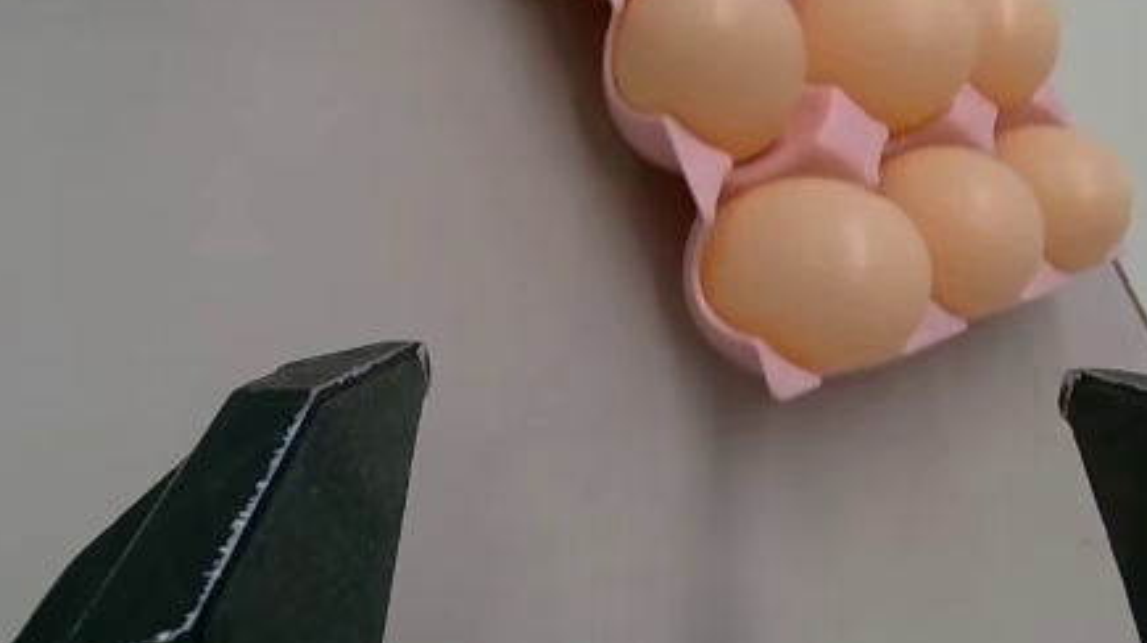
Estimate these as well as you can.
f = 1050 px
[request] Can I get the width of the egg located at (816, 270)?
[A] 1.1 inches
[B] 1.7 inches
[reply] [B] 1.7 inches
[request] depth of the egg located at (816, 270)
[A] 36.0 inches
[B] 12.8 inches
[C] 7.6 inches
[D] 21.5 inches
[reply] [C] 7.6 inches
